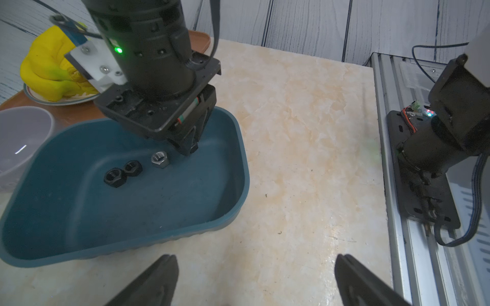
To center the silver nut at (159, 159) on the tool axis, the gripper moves 13.7 centimetres left and 2.7 centimetres down.
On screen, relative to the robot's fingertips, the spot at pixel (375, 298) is lower.
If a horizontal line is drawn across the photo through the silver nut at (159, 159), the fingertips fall below it.
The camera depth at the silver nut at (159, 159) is 25.9 centimetres.
